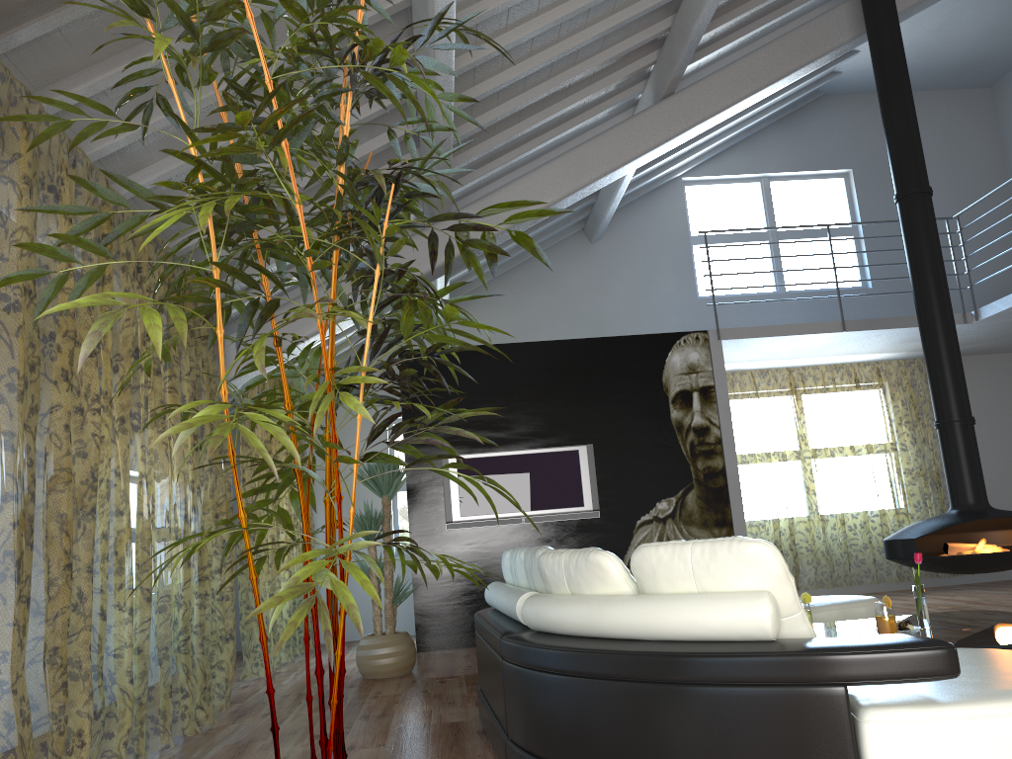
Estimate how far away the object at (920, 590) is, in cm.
388.1
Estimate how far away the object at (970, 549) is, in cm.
580.9
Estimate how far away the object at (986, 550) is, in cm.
571.9
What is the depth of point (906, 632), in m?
3.646
